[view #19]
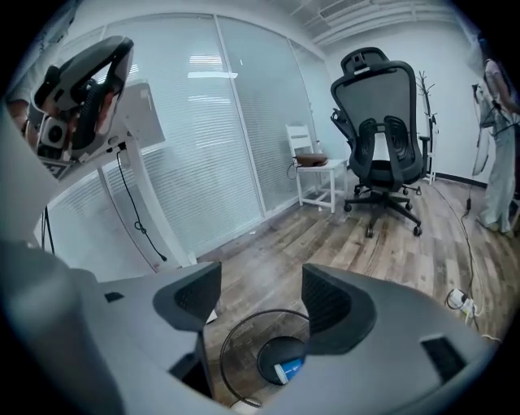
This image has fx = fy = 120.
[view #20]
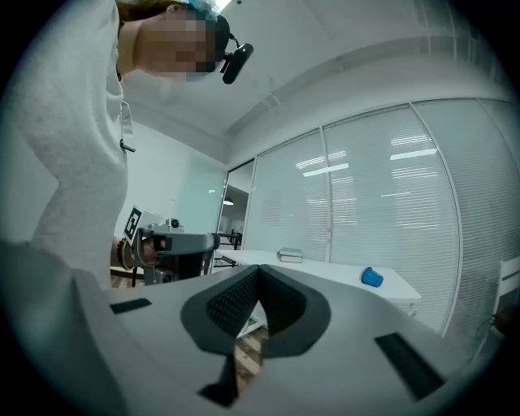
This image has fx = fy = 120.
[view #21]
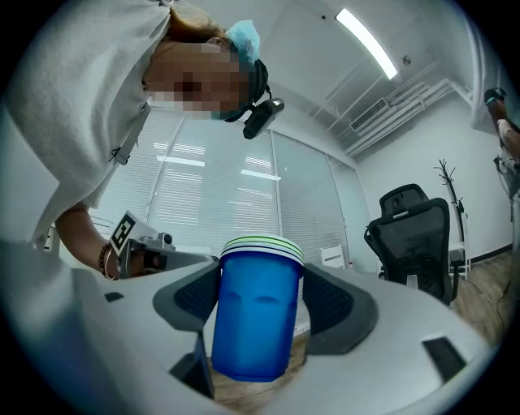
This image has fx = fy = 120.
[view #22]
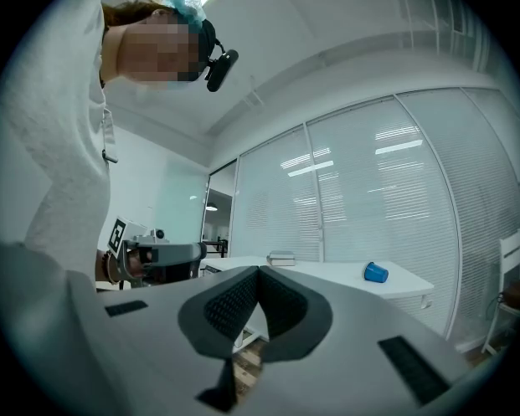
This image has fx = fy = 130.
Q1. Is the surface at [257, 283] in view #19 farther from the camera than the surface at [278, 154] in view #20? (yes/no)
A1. No.

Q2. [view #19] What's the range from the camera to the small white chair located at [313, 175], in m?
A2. About 1.644 m.

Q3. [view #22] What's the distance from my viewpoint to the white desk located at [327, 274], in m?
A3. About 0.572 m.

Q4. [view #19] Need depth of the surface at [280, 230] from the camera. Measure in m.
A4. About 1.029 m.

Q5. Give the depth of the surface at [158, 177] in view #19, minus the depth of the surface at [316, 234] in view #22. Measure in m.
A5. -0.296 m.

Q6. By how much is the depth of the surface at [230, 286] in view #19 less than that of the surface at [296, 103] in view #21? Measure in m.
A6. 1.422 m.

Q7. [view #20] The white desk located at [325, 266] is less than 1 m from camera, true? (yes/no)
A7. Yes.

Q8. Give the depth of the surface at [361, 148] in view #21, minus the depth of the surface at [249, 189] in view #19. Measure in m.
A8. 1.058 m.

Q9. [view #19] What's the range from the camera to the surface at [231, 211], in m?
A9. About 1.050 m.

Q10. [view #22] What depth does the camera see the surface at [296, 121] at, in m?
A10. About 1.340 m.

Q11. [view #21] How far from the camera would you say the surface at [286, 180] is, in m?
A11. About 1.351 m.

